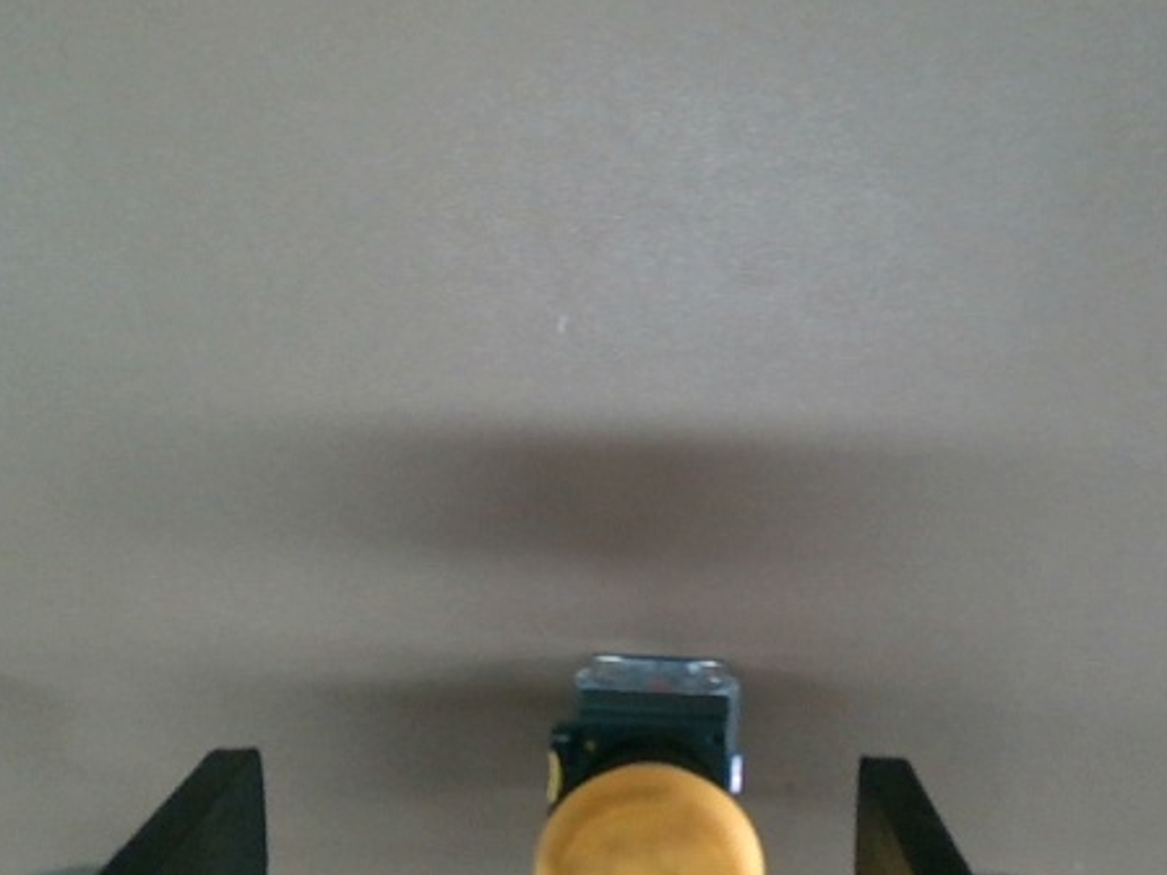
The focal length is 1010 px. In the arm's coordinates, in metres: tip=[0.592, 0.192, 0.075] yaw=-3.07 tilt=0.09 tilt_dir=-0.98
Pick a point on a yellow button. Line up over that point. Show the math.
Yellow button: at (649, 868)
Spot straight below the gripper: (596, 681)
Error right in the picture: about 0.013 m
Error up in the picture: about -0.017 m
Picture right, in the arm's axes = (cos(yaw), sin(yaw)) = (cos(-3.07), sin(-3.07)) = (-0.997, -0.072)
Picture up, in the arm's axes = (-sin(yaw), cos(yaw)) = (0.072, -0.997)
Move = error right * picture right + error up * picture up = 0.013 * (-0.997, -0.072) + (-0.017) * (0.072, -0.997) = (-0.014, 0.016) m
New position = tip + move = (0.592, 0.192) + (-0.014, 0.016) = (0.578, 0.208) m
Distance to move = sqrt((-0.014)^2 + 0.016^2) = 0.021 m
Lined up before the move (within 0.02 m)? 0.021 >= 0.02, so no
